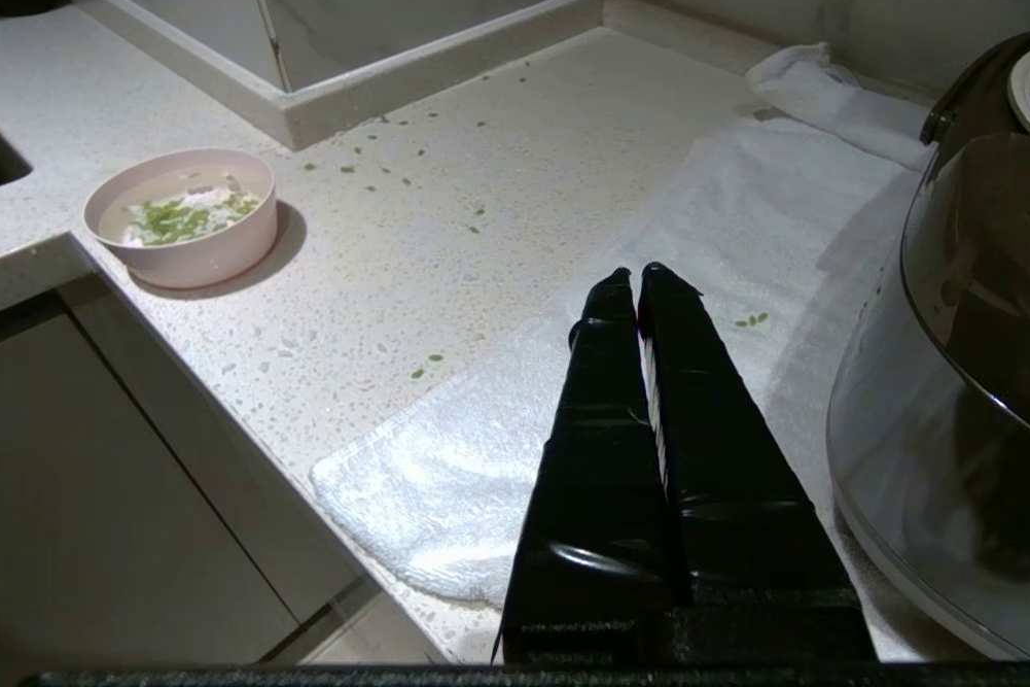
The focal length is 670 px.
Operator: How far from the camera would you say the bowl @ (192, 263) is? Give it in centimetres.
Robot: Its depth is about 43.4 centimetres.
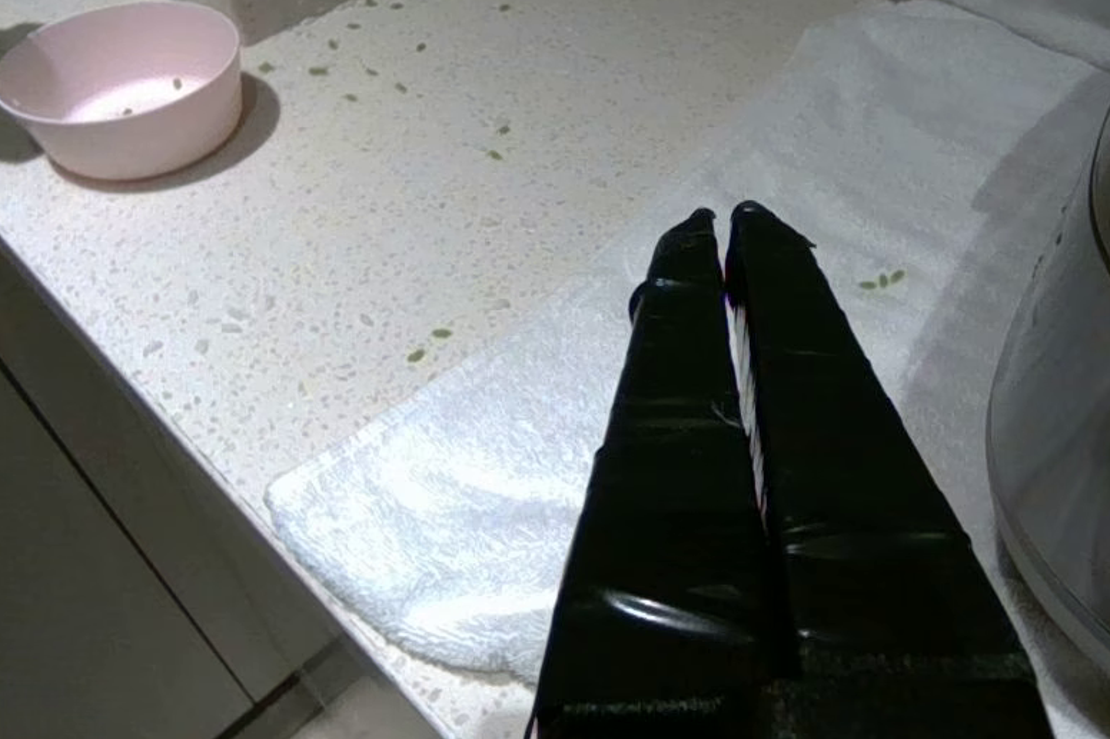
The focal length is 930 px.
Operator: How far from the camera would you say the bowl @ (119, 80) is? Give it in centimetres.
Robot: Its depth is about 54.3 centimetres.
